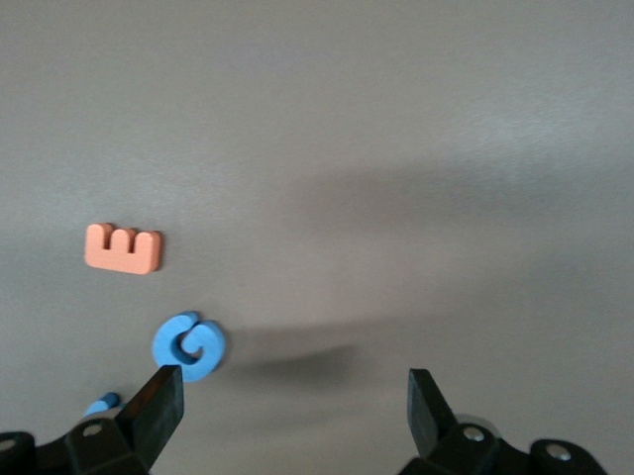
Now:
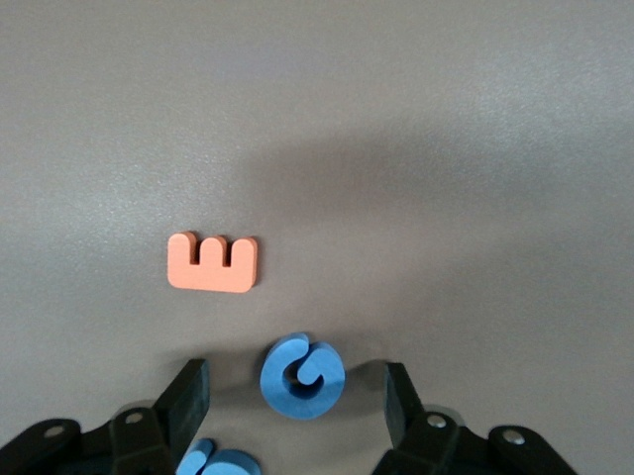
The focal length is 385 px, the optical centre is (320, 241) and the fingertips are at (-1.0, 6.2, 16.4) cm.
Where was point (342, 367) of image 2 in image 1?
[221, 342]
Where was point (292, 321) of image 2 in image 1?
[187, 301]
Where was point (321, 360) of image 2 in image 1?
[201, 334]
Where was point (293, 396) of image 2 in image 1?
[178, 361]
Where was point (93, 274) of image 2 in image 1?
[29, 252]
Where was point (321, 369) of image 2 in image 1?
[201, 342]
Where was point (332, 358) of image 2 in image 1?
[210, 333]
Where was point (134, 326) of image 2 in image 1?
[59, 295]
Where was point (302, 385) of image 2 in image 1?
[185, 353]
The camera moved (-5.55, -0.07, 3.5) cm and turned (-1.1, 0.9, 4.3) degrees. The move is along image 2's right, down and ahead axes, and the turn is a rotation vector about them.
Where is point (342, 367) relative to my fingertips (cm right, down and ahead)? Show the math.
Match in image 1: (221, 342)
Lens distortion: small
Without the rotation = (221, 342) rotated by (1.1, -0.9, -4.3) degrees = (223, 342)
Shift in x = 223 - 342 = -119 px
Pixels from centre = 223 - 320 = -97 px
Depth = (focal length * move right - pixels from centre * move ahead) / shift = (385 * (-5.55) - (-97) * 3.5) / (-119) = (-2136.75 - (-339.5)) / (-119) = -1797.25 / (-119) = 15.1 cm
Right of the camera = (x - centre x) * depth / focal length = (342 - 320) * 15.1 / 385 = 0.9 cm
Down from the camera = (y - centre y) * depth / focal length = (367 - 241) * 15.1 / 385 = 4.9 cm
Offset = (right, down, depth) - fingertips = (0.9, 4.9, 15.1) - (-1.0, 6.2, 16.4) = (1.9, -1.3, -1.3) cm
Between the fingers? maybe
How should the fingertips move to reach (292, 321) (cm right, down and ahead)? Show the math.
Match in image 1: (187, 301)
Lens distortion: small
Without the rotation = (187, 301) rotated by (1.1, -0.9, -4.3) degrees = (185, 304)
Shift in x = 185 - 292 = -107 px
Pixels from centre = 185 - 320 = -135 px
Depth = (focal length * move right - pixels from centre * move ahead) / shift = (385 * (-5.55) - (-135) * 3.5) / (-107) = (-2136.75 - (-472.5)) / (-107) = -1664.25 / (-107) = 15.6 cm
Right of the camera = (x - centre x) * depth / focal length = (292 - 320) * 15.6 / 385 = -1.1 cm
Down from the camera = (y - centre y) * depth / focal length = (321 - 241) * 15.6 / 385 = 3.2 cm
Offset = (right, down, depth) - fingertips = (-1.1, 3.2, 15.6) - (-1.0, 6.2, 16.4) = (-0.1, -3.0, -0.8) cm
Between the fingers? no
